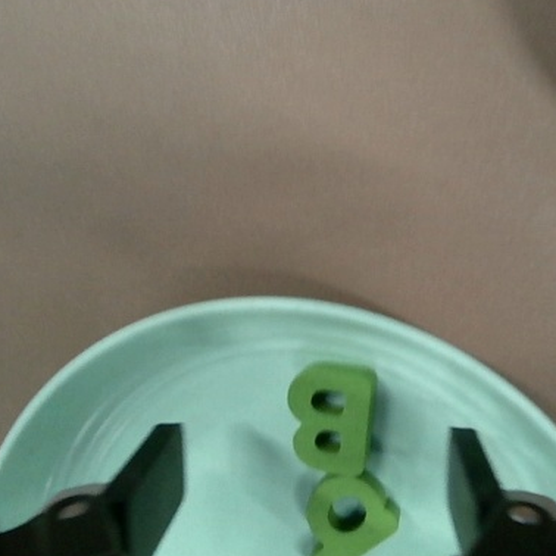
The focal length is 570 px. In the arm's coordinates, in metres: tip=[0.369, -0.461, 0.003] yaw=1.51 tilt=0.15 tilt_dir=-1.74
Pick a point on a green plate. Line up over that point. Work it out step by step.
Green plate: pixel (230, 374)
Where the gripper would land: (315, 464)
Error right in the image ≈ -0.026 m
Error up in the image ≈ 0.025 m
Image right, in the arm's axes = (cos(yaw), sin(yaw)) = (cos(1.51), sin(1.51)) = (0.061, 0.998)
Image up, in the arm's axes = (-sin(yaw), cos(yaw)) = (-0.998, 0.061)
Move = error right × image right + error up × image up = -0.026 × (0.061, 0.998) + 0.025 × (-0.998, 0.061) = (-0.027, -0.024) m
Target = tip + move = (0.369, -0.461) + (-0.027, -0.024) = (0.342, -0.485) m
Distance to move = √((-0.027)² + (-0.024)²) = 0.036 m
Already lined up (within 0.02 m)? 0.036 ≥ 0.02, so no
